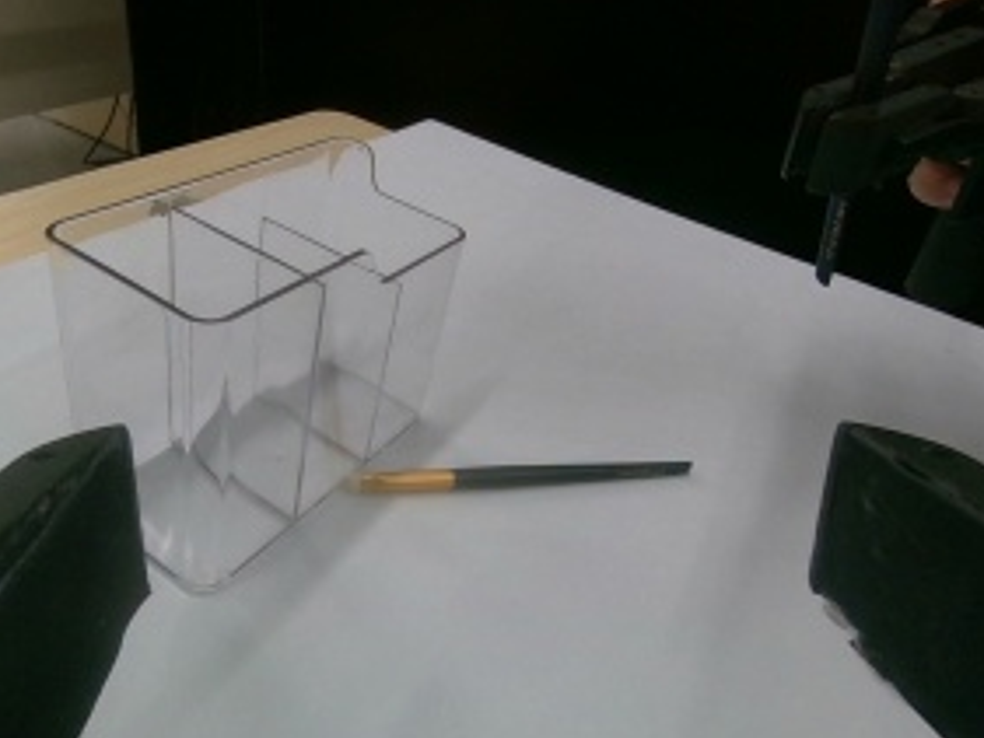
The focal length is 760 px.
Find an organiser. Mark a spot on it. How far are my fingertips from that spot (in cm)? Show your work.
Where the fingertips would meet: at (472, 452), depth: about 11.2 cm
Organiser: at (187, 330), depth: about 17.2 cm
Forward = object depth - fingertip depth = 17.2 - 11.2 = 6.0 cm
Right of the fingertips: about -5.9 cm
Down from the fingertips: about -2.4 cm
Straight-line distance = sqrt(forward^2 + right^2 + down^2) = sqrt(6.0^2 + (-5.9)^2 + (-2.4)^2) = 8.8 cm
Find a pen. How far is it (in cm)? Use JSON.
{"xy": [502, 473], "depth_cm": 29.0}
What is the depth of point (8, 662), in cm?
6.1
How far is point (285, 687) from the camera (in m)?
0.212
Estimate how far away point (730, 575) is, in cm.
27.6
